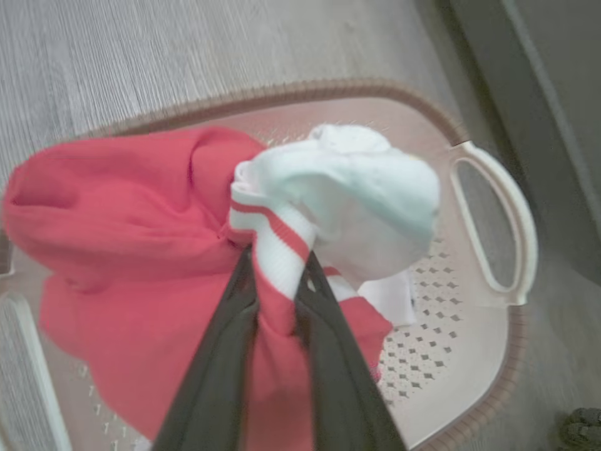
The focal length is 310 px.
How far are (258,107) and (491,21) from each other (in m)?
0.296

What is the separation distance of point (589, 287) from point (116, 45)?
686mm

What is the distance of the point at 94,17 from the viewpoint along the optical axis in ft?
1.005

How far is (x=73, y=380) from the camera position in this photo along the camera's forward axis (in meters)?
0.161

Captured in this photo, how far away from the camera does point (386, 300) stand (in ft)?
0.971

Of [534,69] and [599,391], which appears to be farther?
[599,391]

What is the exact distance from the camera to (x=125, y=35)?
1.026 feet

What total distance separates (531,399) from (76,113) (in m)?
0.629

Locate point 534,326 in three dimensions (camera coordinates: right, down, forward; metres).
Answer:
(0.305, 0.131, 0.405)

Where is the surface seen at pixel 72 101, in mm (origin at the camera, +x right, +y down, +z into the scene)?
(-232, -126, 292)

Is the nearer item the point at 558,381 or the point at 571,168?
the point at 571,168

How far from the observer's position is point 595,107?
25.9 centimetres

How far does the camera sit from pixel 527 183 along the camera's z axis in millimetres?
397

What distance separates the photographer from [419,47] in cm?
40.9

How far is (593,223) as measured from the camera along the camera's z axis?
0.295m

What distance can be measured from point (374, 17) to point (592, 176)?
1.022 ft

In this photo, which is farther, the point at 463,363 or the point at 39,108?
the point at 39,108

